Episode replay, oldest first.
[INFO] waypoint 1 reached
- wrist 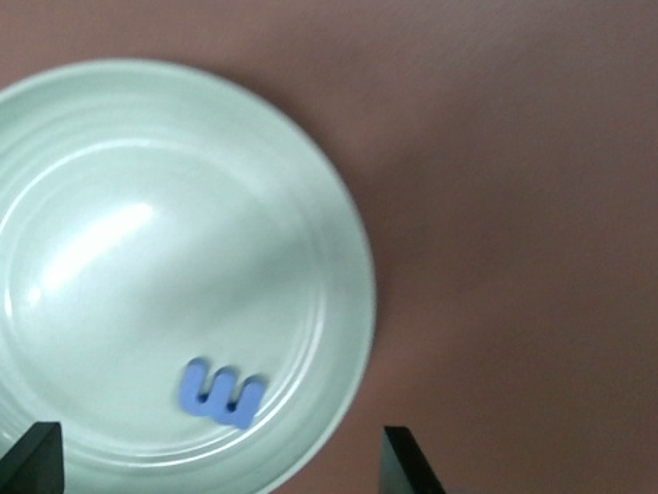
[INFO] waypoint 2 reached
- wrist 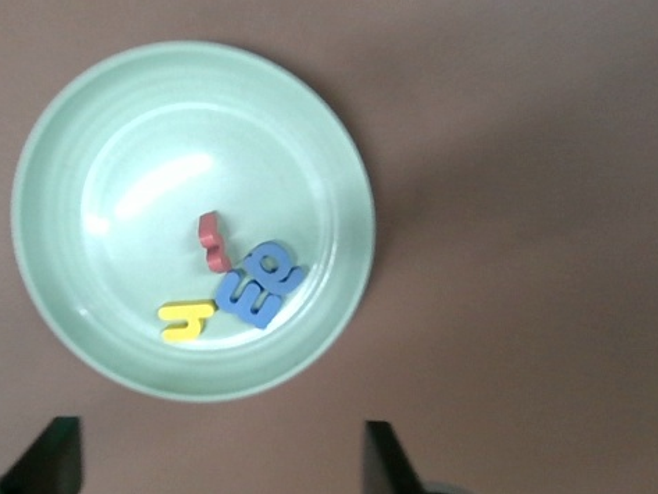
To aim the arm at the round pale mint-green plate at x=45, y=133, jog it 0.105 metres to the left and 0.113 metres up.
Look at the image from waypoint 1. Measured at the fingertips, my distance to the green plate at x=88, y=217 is 0.123 metres.
